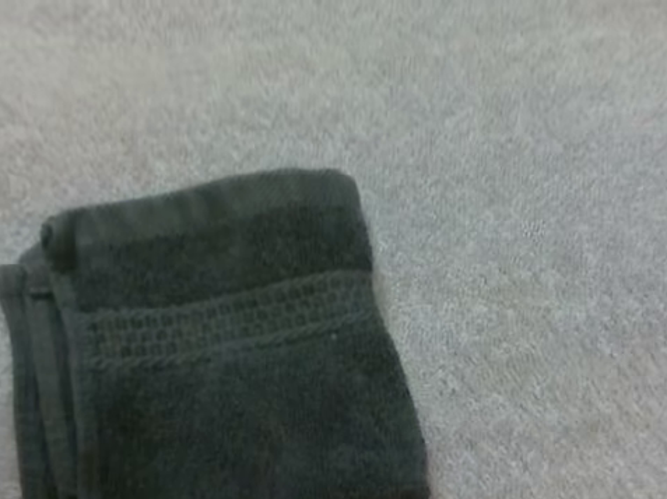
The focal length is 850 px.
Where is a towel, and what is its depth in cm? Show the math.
Pixel: (207, 362)
Edge pixels: (15, 409), (388, 336)
Apparent size = sqrt((388 - 15)**2 + (409 - 336)**2) = 380 px
True size ~ 14.5 cm
Depth = focal length * true size / apparent size = 850 * 14.5 / 380 = 32.4 cm
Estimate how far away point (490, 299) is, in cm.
38.5
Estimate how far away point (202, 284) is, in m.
0.353
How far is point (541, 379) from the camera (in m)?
0.376
